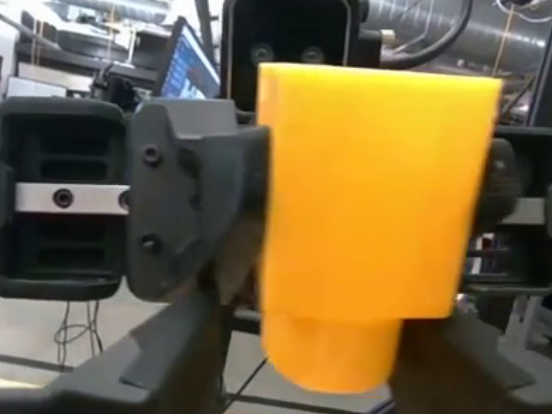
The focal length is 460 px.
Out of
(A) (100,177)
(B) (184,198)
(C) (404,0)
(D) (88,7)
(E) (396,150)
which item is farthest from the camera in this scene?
(D) (88,7)

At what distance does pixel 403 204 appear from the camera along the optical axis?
2.60 inches

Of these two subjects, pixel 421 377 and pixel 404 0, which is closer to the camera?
pixel 421 377

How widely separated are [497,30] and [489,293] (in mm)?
4033

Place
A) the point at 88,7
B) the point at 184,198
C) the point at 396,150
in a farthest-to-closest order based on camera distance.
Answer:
the point at 88,7, the point at 184,198, the point at 396,150

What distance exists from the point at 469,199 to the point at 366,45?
11.9cm

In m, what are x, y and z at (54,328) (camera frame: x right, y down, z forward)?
(-1.274, 0.698, 2.540)

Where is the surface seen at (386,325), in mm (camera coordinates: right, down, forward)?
(18, 20, 77)

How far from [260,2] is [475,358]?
0.140 meters

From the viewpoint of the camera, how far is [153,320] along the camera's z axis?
0.255 ft

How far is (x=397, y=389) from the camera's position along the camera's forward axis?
92mm

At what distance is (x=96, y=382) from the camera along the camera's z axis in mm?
57

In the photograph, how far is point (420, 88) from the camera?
6.3 centimetres

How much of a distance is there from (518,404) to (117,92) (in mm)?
1098

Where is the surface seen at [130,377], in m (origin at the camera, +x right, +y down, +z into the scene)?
(-0.019, 0.023, 0.058)

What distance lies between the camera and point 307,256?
69 mm

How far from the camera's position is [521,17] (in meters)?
3.573

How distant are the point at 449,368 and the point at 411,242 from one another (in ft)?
0.074

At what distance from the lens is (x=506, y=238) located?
6.58 inches

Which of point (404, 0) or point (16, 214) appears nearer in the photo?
point (16, 214)

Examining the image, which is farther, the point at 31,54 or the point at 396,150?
the point at 31,54

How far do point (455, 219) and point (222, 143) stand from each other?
42 mm

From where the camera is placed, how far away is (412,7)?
359.1cm
